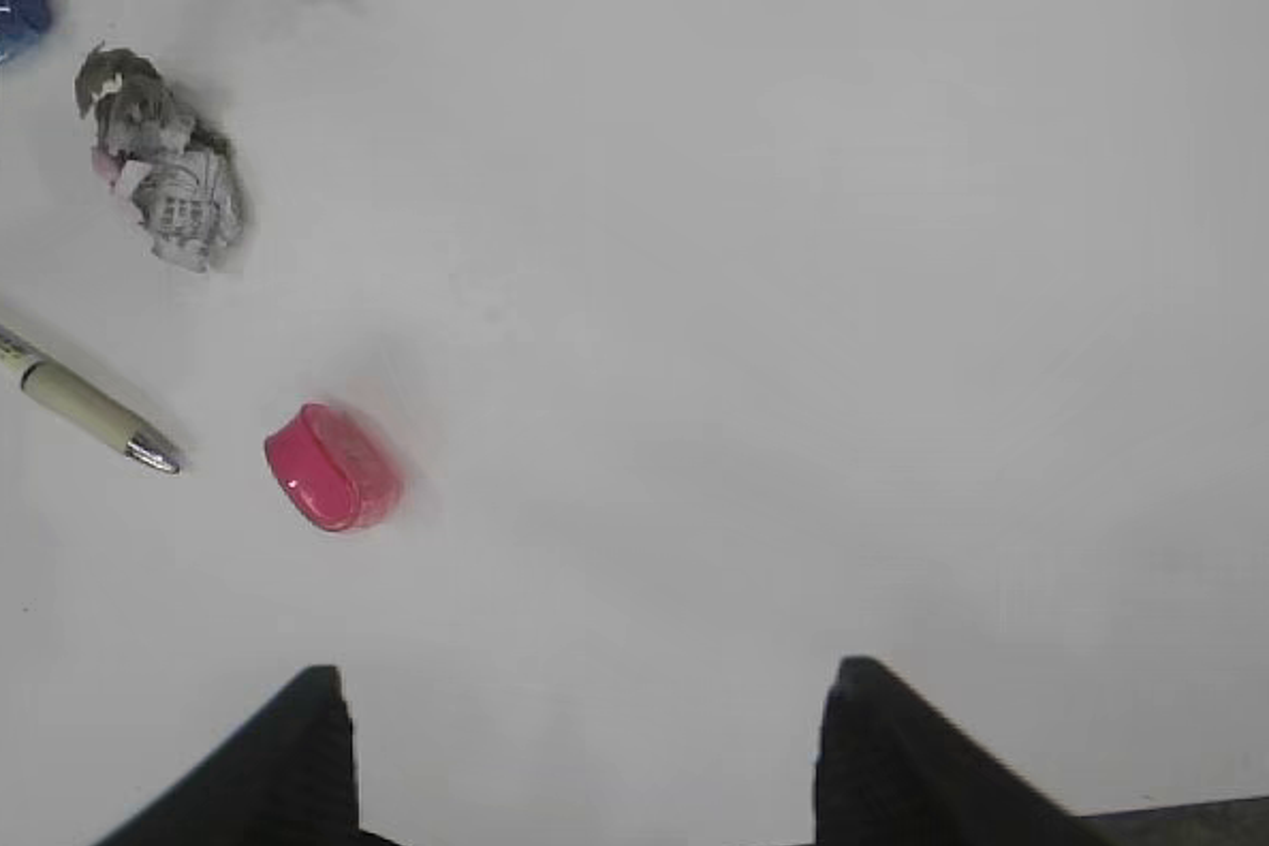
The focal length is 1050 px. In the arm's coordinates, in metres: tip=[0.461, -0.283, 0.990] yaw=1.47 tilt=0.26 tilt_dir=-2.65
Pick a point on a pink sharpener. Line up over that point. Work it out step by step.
Pink sharpener: at (325, 460)
Where the gripper would land: (665, 417)
Gap right in the picture ≈ -0.095 m
Gap up in the picture ≈ -0.010 m
Picture right, in the arm's axes = (cos(yaw), sin(yaw)) = (cos(1.47), sin(1.47)) = (0.101, 0.995)
Picture up, in the arm's axes = (-sin(yaw), cos(yaw)) = (-0.995, 0.101)
Move = gap right × picture right + gap up × picture up = -0.095 × (0.101, 0.995) + (-0.010) × (-0.995, 0.101) = (0.000, -0.096) m
Goal = tip + move = (0.461, -0.283) + (0.000, -0.096) = (0.461, -0.379) m
Length of the move = √(0.000² + (-0.096)²) = 0.096 m
Lined up already (within 0.02 m)? 0.096 ≥ 0.02, so no
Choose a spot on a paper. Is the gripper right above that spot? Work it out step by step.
Paper: at (165, 165)
Where the gripper would land: (665, 417)
Gap right in the picture ≈ -0.151 m
Gap up in the picture ≈ 0.073 m
Picture right, in the arm's axes = (cos(yaw), sin(yaw)) = (cos(1.47), sin(1.47)) = (0.101, 0.995)
Picture up, in the arm's axes = (-sin(yaw), cos(yaw)) = (-0.995, 0.101)
Move = gap right × picture right + gap up × picture up = -0.151 × (0.101, 0.995) + 0.073 × (-0.995, 0.101) = (-0.088, -0.143) m
Goal = tip + move = (0.461, -0.283) + (-0.088, -0.143) = (0.373, -0.426) m
Length of the move = √((-0.088)² + (-0.143)²) = 0.168 m
Lined up (within 0.02 m)? 0.168 ≥ 0.02, so no
